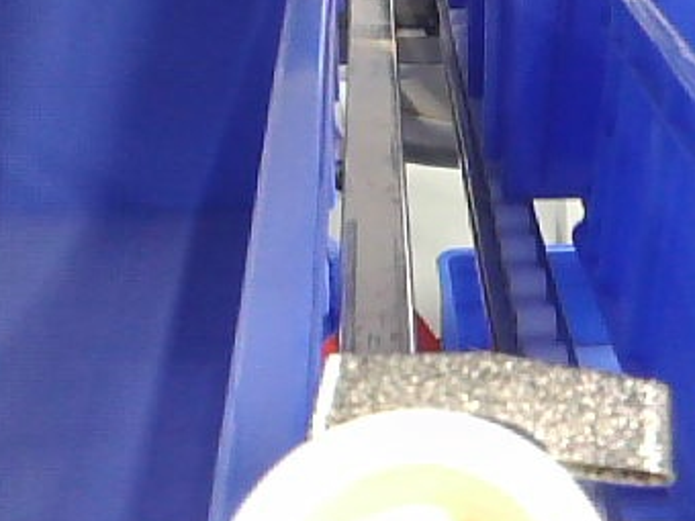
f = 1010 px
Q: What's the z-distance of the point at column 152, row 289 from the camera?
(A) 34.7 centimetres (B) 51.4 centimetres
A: (B)
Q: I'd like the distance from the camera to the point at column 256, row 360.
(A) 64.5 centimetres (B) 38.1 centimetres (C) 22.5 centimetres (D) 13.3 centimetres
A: (C)
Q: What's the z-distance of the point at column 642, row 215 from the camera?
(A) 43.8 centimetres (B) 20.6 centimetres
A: (A)
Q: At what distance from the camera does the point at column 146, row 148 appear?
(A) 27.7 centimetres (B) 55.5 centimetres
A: (B)
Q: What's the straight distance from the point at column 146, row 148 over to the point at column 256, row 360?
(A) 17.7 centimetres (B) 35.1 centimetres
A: (B)
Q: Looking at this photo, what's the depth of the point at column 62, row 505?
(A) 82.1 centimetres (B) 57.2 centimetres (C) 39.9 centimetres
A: (C)
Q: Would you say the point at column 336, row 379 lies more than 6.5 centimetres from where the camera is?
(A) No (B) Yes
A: (B)
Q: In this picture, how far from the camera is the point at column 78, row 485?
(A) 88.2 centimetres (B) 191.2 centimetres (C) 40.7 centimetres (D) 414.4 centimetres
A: (C)
